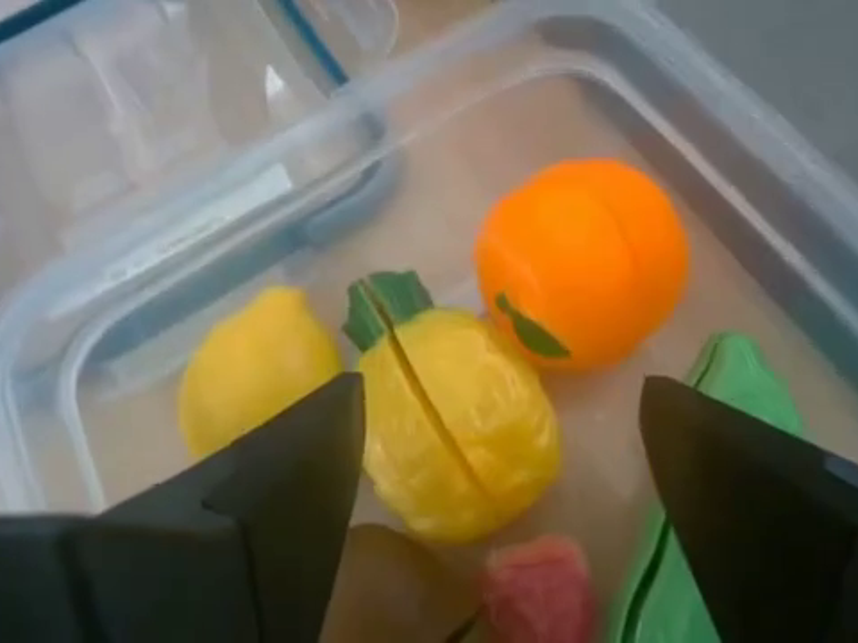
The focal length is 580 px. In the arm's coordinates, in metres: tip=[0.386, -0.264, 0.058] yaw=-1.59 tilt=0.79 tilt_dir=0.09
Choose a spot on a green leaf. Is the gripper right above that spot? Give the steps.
Green leaf: at (533, 333)
Spot straight below the gripper: (500, 438)
Error right in the picture ≈ 0.008 m
Error up in the picture ≈ 0.026 m
Picture right, in the arm's axes = (cos(yaw), sin(yaw)) = (cos(-1.59), sin(-1.59)) = (-0.019, -1.000)
Picture up, in the arm's axes = (-sin(yaw), cos(yaw)) = (1.000, -0.019)
Move = error right × picture right + error up × picture up = 0.008 × (-0.019, -1.000) + 0.026 × (1.000, -0.019) = (0.026, -0.008) m
New position = tip + move = (0.386, -0.264) + (0.026, -0.008) = (0.412, -0.272) m
Length of the move = √(0.026² + (-0.008)²) = 0.027 m
Lined up (within 0.02 m)? 0.027 ≥ 0.02, so no
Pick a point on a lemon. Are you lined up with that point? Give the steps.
Lemon: at (254, 365)
Spot straight below the gripper: (500, 438)
Error right in the picture ≈ -0.058 m
Error up in the picture ≈ 0.019 m
Picture right, in the arm's axes = (cos(yaw), sin(yaw)) = (cos(-1.59), sin(-1.59)) = (-0.019, -1.000)
Picture up, in the arm's axes = (-sin(yaw), cos(yaw)) = (1.000, -0.019)
Move = error right × picture right + error up × picture up = -0.058 × (-0.019, -1.000) + 0.019 × (1.000, -0.019) = (0.020, 0.058) m
New position = tip + move = (0.386, -0.264) + (0.020, 0.058) = (0.406, -0.206) m
Length of the move = √(0.020² + 0.058²) = 0.061 m
Lined up (within 0.02 m)? 0.061 ≥ 0.02, so no
